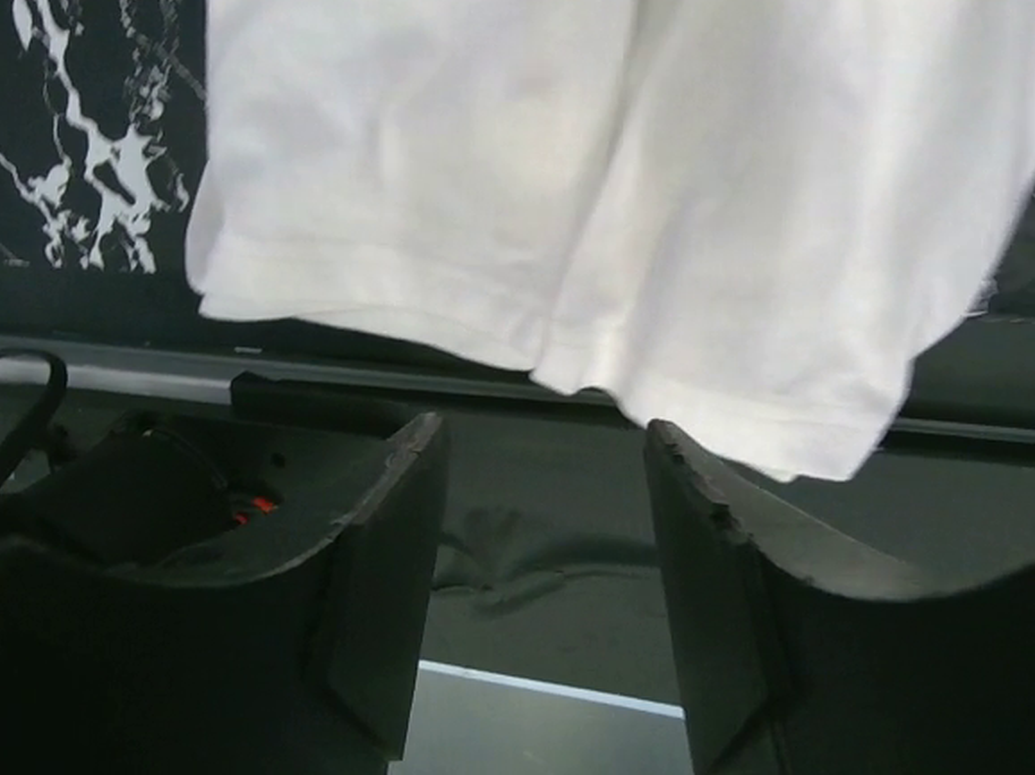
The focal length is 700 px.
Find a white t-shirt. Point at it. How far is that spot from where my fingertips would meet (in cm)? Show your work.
Where the fingertips would meet: at (545, 442), depth ≈ 14.9 cm
White t-shirt: at (701, 167), depth ≈ 19.0 cm
Ahead = object depth - fingertip depth = 19.0 - 14.9 = 4.1 cm
Right of the fingertips ≈ 4.2 cm
Down from the fingertips ≈ -7.0 cm
Distance = √(ahead² + right² + down²) = √(4.1² + 4.2² + (-7.0)²) = 9.1 cm
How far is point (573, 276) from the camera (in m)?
0.211
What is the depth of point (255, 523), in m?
0.090
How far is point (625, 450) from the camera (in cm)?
23.2
